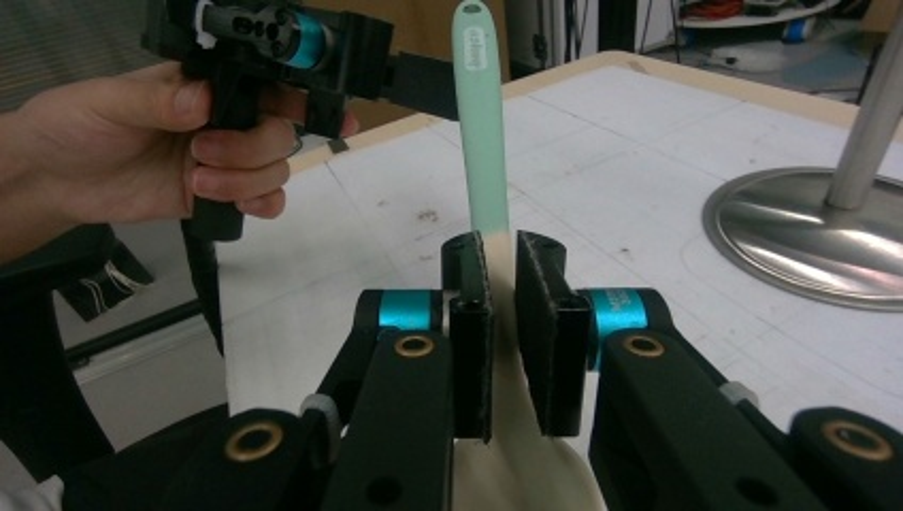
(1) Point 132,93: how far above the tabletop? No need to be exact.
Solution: About 157 mm.
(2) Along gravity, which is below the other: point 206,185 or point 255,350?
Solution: Point 255,350.
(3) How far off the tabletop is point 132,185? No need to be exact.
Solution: About 108 mm.
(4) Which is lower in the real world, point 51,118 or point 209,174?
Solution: Point 209,174.
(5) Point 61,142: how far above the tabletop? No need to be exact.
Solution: About 140 mm.
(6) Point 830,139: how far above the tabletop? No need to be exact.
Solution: About 0 mm.
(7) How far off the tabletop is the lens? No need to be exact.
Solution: About 197 mm.
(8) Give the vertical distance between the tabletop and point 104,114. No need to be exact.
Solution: About 150 mm.
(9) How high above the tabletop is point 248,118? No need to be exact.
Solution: About 130 mm.
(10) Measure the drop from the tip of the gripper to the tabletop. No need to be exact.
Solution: About 122 mm.
